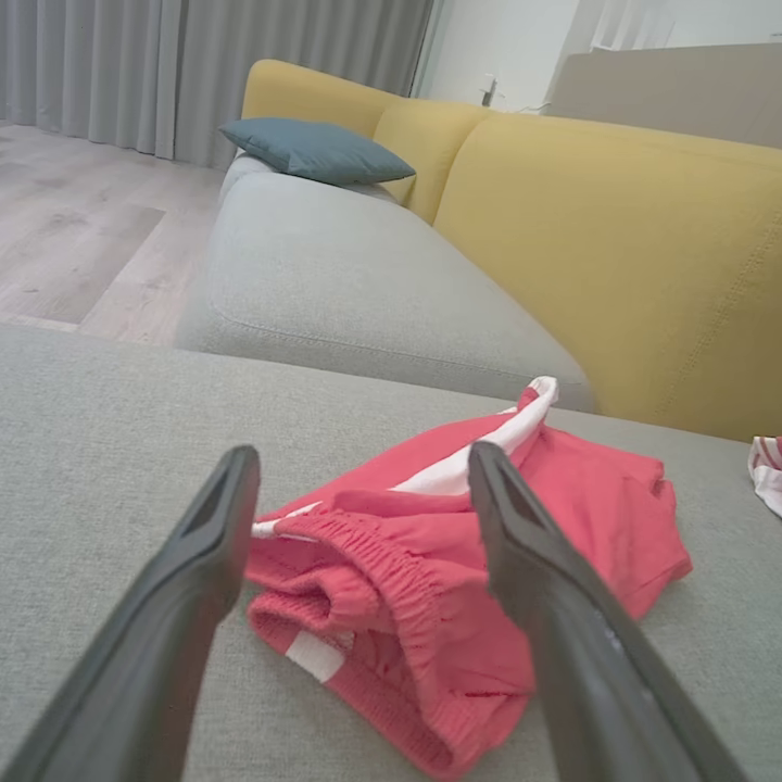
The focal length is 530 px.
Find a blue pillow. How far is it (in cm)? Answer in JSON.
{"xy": [314, 150], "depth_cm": 157.4}
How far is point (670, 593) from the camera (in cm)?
29.9
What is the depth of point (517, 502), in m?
0.088
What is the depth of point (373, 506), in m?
0.229
